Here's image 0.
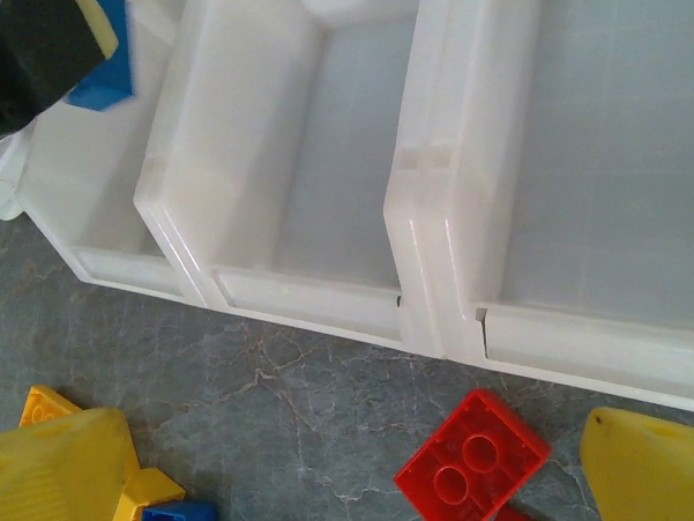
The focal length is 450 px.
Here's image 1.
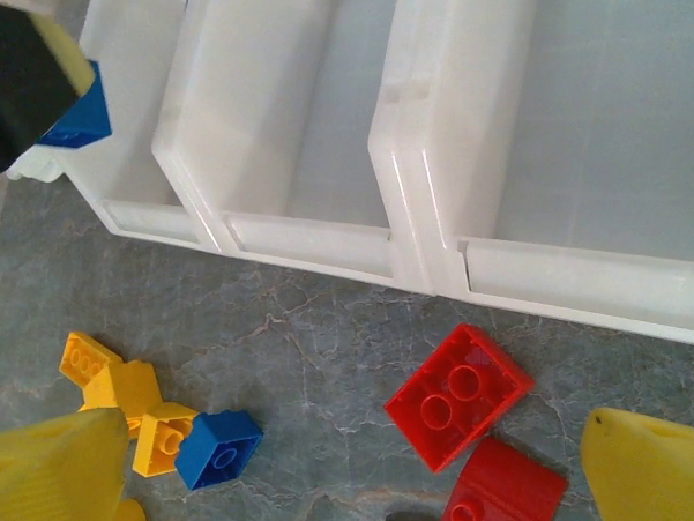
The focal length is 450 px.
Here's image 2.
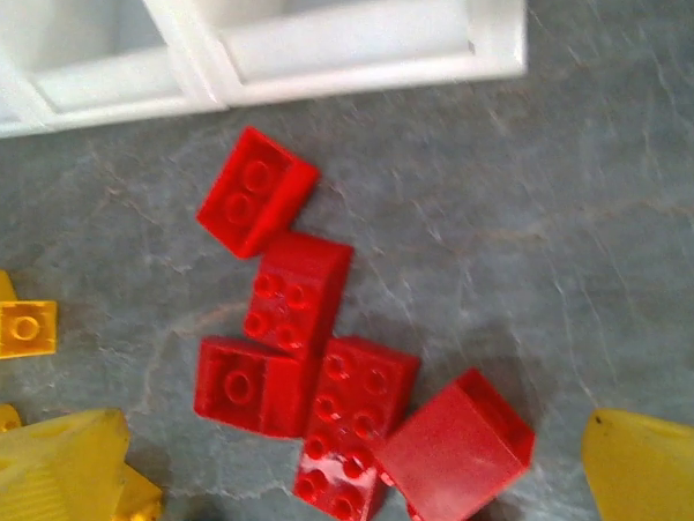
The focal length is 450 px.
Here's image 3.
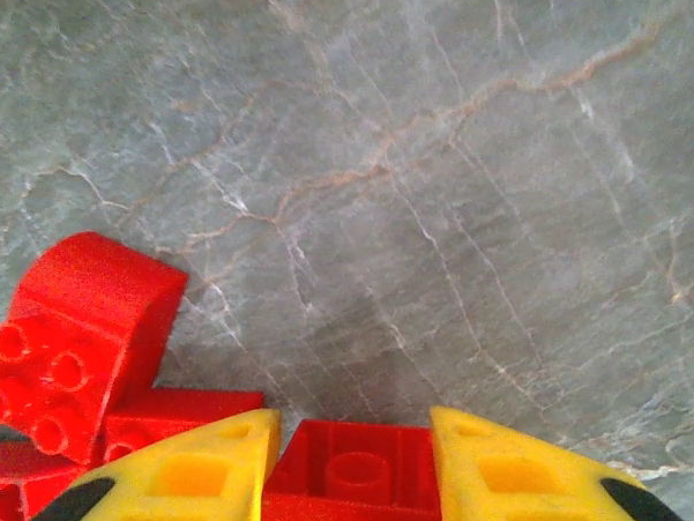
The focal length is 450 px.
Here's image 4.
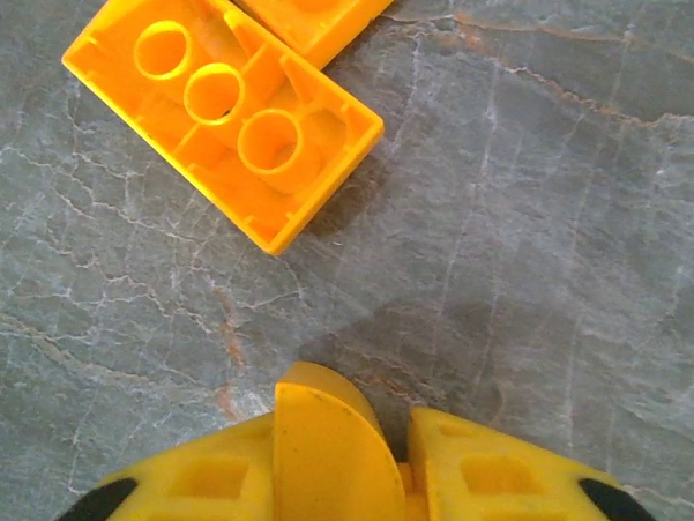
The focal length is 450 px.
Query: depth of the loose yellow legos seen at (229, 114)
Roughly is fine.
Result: 0.09 m or so.
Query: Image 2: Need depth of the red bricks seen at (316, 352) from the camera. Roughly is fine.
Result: About 0.18 m from the camera.
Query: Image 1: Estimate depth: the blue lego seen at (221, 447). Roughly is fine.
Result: About 0.23 m from the camera.
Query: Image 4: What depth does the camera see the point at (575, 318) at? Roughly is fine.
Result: The depth is 0.09 m.
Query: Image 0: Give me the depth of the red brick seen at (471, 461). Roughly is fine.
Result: Roughly 0.16 m from the viewpoint.
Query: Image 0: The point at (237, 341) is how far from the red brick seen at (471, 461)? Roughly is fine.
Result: ~0.14 m
